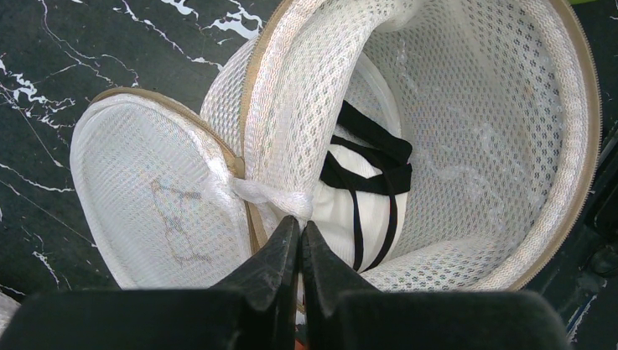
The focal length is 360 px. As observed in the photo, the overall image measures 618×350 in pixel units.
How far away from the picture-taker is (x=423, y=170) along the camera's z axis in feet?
0.808

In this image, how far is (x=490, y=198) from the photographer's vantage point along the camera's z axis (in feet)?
0.647

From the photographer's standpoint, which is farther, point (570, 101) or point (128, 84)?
point (128, 84)

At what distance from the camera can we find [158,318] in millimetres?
32

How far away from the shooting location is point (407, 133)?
0.851 ft

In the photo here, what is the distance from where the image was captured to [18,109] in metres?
0.245

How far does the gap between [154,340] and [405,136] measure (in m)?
0.248

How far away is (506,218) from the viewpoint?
186mm

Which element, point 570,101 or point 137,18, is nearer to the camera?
point 570,101

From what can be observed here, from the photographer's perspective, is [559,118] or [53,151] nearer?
[559,118]

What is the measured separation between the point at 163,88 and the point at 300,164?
170mm

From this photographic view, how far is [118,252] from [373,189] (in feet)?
0.566

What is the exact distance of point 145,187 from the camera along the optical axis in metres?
0.188

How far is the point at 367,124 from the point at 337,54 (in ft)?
0.394

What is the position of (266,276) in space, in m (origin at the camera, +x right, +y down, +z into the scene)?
(-0.010, 0.024, 0.084)

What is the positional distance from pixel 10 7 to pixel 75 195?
0.439 feet

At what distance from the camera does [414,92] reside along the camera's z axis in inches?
9.42

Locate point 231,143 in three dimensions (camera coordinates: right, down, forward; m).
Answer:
(-0.034, -0.014, 0.157)

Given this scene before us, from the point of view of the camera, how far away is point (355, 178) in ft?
0.829

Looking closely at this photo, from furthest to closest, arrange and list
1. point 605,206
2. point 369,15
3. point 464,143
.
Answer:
point 605,206 → point 464,143 → point 369,15

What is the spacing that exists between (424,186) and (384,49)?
9.5 centimetres

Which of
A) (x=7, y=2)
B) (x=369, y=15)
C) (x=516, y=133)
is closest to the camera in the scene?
(x=369, y=15)

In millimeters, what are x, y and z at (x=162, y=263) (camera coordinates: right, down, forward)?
(-85, 51, 207)
